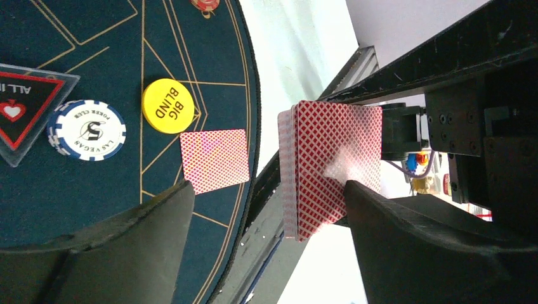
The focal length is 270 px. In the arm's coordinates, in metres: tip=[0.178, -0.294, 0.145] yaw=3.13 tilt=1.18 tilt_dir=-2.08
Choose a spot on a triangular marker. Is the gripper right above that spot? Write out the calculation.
Triangular marker: pixel (25, 107)
Going straight down, the gripper lands at: (266, 184)
Gap right in the image ≈ -0.086 m
Gap up in the image ≈ 0.047 m
Image right, in the arm's axes = (cos(yaw), sin(yaw)) = (cos(3.13), sin(3.13)) = (-1.000, 0.012)
Image up, in the arm's axes = (-sin(yaw), cos(yaw)) = (-0.012, -1.000)
Move = gap right × image right + gap up × image up = -0.086 × (-1.000, 0.012) + 0.047 × (-0.012, -1.000) = (0.085, -0.048) m
Goal = tip + move = (0.178, -0.294) + (0.085, -0.048) = (0.263, -0.342) m
Length of the move = √(0.085² + (-0.048)²) = 0.098 m
Lined up (within 0.02 m)? 0.098 ≥ 0.02, so no
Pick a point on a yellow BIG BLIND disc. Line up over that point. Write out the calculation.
Yellow BIG BLIND disc: pixel (168, 106)
Going straight down, the gripper lands at: (266, 184)
Gap right in the image ≈ 0.012 m (as if seen from straight overhead; perspective puts the point's pixel left of the landing spot)
Gap up in the image ≈ 0.066 m
Image right, in the arm's axes = (cos(yaw), sin(yaw)) = (cos(3.13), sin(3.13)) = (-1.000, 0.012)
Image up, in the arm's axes = (-sin(yaw), cos(yaw)) = (-0.012, -1.000)
Move = gap right × image right + gap up × image up = 0.012 × (-1.000, 0.012) + 0.066 × (-0.012, -1.000) = (-0.013, -0.066) m
Goal = tip + move = (0.178, -0.294) + (-0.013, -0.066) = (0.165, -0.360) m
Length of the move = √((-0.013)² + (-0.066)²) = 0.067 m
Lined up to begin with (within 0.02 m)? 0.067 ≥ 0.02, so no
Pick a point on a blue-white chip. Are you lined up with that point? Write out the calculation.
Blue-white chip: pixel (87, 130)
Going straight down, the gripper lands at: (266, 184)
Gap right in the image ≈ -0.057 m
Gap up in the image ≈ 0.034 m
Image right, in the arm's axes = (cos(yaw), sin(yaw)) = (cos(3.13), sin(3.13)) = (-1.000, 0.012)
Image up, in the arm's axes = (-sin(yaw), cos(yaw)) = (-0.012, -1.000)
Move = gap right × image right + gap up × image up = -0.057 × (-1.000, 0.012) + 0.034 × (-0.012, -1.000) = (0.057, -0.035) m
Goal = tip + move = (0.178, -0.294) + (0.057, -0.035) = (0.235, -0.329) m
Length of the move = √(0.057² + (-0.035)²) = 0.067 m
Lined up (within 0.02 m)? 0.067 ≥ 0.02, so no
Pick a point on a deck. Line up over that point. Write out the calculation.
Deck: pixel (330, 164)
Going straight down, the gripper lands at: (266, 184)
Gap right in the image ≈ 0.011 m
Gap up in the image ≈ 0.010 m
Image right, in the arm's axes = (cos(yaw), sin(yaw)) = (cos(3.13), sin(3.13)) = (-1.000, 0.012)
Image up, in the arm's axes = (-sin(yaw), cos(yaw)) = (-0.012, -1.000)
Move = gap right × image right + gap up × image up = 0.011 × (-1.000, 0.012) + 0.010 × (-0.012, -1.000) = (-0.011, -0.010) m
Goal = tip + move = (0.178, -0.294) + (-0.011, -0.010) = (0.167, -0.304) m
Length of the move = √((-0.011)² + (-0.010)²) = 0.015 m
Lined up to begin with (within 0.02 m)? 0.015 < 0.02, so yes
